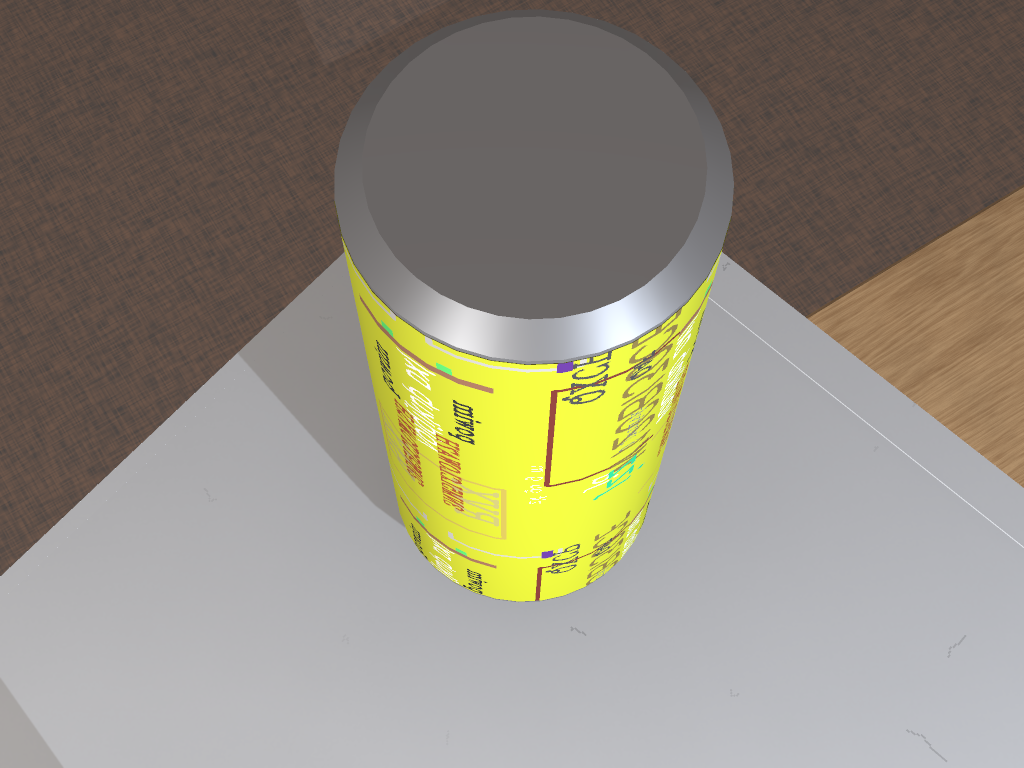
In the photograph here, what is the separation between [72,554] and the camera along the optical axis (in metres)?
0.32

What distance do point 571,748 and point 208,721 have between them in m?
0.07

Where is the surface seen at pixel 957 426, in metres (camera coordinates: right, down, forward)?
(0.239, 0.023, 0.835)

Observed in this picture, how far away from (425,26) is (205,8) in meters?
0.24

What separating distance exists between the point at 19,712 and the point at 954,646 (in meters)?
0.19

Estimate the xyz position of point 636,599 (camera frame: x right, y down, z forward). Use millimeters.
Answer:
(25, 44, 318)

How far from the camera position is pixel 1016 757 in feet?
1.01

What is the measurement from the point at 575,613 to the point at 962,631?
79mm

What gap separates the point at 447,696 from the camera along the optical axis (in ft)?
1.02

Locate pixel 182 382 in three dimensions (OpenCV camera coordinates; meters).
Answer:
(-0.329, -0.002, 1.555)

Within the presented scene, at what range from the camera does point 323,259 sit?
1606 mm

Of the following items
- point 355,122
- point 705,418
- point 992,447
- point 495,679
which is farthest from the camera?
point 992,447

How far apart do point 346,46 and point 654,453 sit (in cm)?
150.4

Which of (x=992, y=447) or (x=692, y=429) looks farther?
(x=992, y=447)

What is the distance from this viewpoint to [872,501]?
32.6 cm

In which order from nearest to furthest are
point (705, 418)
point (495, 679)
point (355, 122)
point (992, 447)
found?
point (355, 122), point (495, 679), point (705, 418), point (992, 447)

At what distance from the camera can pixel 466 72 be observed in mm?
208

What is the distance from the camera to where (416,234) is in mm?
199

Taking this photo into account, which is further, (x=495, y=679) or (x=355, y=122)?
(x=495, y=679)

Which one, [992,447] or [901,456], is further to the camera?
[992,447]

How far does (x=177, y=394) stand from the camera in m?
1.55

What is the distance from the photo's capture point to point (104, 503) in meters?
0.33

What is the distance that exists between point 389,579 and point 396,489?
2.8cm
